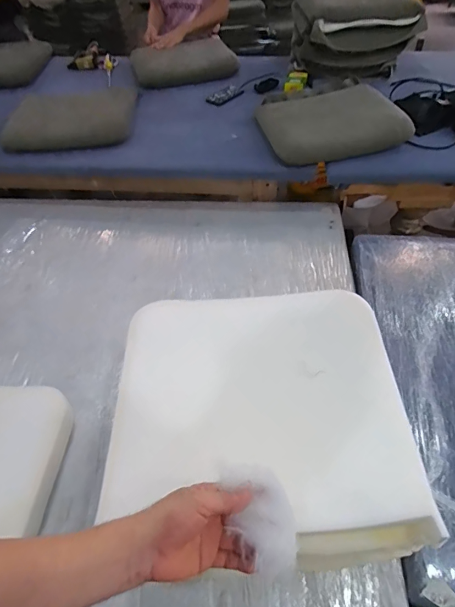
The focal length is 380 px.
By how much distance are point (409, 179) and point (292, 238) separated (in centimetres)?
42.9

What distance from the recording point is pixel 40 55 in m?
1.792

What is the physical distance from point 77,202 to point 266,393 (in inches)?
43.16

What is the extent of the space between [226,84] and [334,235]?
840 millimetres

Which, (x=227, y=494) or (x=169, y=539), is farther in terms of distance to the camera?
(x=227, y=494)

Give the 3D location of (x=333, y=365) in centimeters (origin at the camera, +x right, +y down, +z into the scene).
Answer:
(17.2, 10.2, 62.6)

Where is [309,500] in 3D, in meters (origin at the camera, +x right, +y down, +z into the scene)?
(0.115, 0.277, 0.541)

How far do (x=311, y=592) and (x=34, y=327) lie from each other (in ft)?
2.874

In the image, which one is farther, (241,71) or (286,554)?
(241,71)

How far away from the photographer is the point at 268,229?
48.11 inches

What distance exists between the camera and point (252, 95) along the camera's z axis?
1.530 metres

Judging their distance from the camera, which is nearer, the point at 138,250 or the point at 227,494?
the point at 227,494

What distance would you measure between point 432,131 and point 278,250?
2.204 feet

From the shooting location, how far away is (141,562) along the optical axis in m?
0.391

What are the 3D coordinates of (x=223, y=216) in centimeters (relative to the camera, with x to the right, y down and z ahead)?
(-1.2, -29.0, 128.0)

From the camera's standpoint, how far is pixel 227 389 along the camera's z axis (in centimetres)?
65.9

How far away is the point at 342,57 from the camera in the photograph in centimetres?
150.4

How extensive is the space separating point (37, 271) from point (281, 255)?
0.743 m

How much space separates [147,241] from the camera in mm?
1208

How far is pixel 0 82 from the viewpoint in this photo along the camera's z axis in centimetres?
169.1

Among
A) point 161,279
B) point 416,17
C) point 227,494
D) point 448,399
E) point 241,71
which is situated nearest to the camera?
point 227,494

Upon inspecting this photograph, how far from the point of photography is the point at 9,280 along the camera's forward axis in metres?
1.156

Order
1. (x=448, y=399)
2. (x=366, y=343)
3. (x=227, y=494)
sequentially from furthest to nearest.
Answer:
(x=448, y=399), (x=366, y=343), (x=227, y=494)
